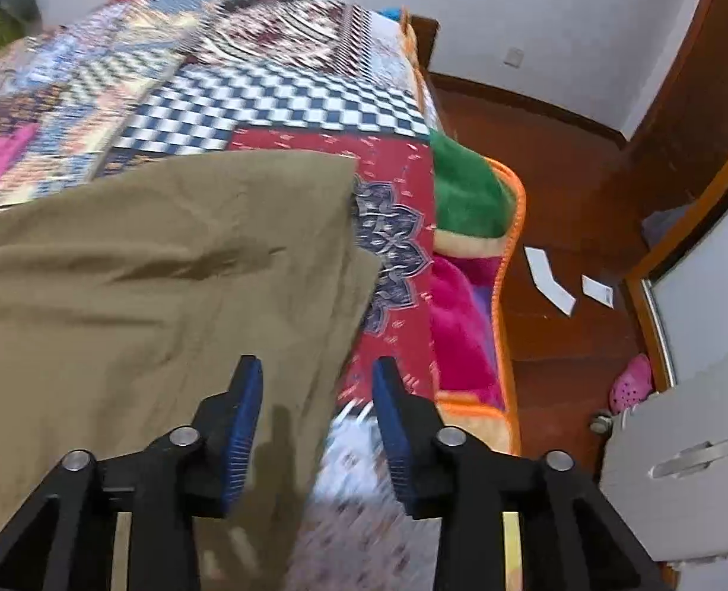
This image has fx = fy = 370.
Where along the depth axis is point [223, 355], counting from the camera?
A) 100 millimeters
B) 55 millimeters
C) 180 millimeters
D) 326 millimeters

C) 180 millimeters

what is distance between point [223, 355] and point [258, 479]
A) 34 millimeters
B) 67 millimeters
C) 264 millimeters
D) 133 millimeters

B) 67 millimeters

Give me the depth of point [418, 573].
A) 147 millimeters
B) 206 millimeters
C) 405 millimeters
D) 289 millimeters

A) 147 millimeters

In terms of distance to the camera, which is greater: point [258, 479] or point [388, 124]?
A) point [258, 479]
B) point [388, 124]

B) point [388, 124]

If I'm looking through this camera, how far away is point [533, 224]?
A) 1098 millimeters
B) 663 millimeters
C) 241 millimeters
D) 400 millimeters

A) 1098 millimeters

Measure point [418, 573] to point [533, 224], straight line.
A) 1149 millimeters
B) 627 millimeters

A) 1149 millimeters

camera to point [613, 150] distance pls
A) 2315 millimeters
B) 1547 millimeters

B) 1547 millimeters

